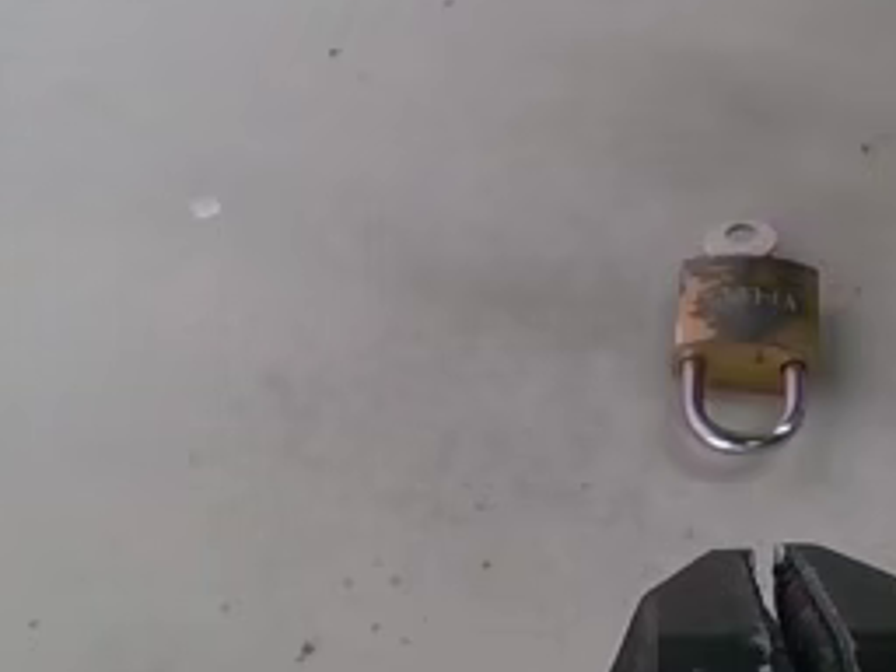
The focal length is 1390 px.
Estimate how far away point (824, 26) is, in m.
0.294
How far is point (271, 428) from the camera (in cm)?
21.6
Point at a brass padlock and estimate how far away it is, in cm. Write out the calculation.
Location: (750, 306)
Opposite edges: (678, 331), (817, 345)
Apparent size = √((817 − 678)² + (345 − 331)²) = 140 px
Physical size ≈ 2.2 cm
Distance = focal length × physical size ÷ apparent size = 1390 × 2.2 ÷ 140 = 21.8 cm
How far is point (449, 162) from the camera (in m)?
0.261
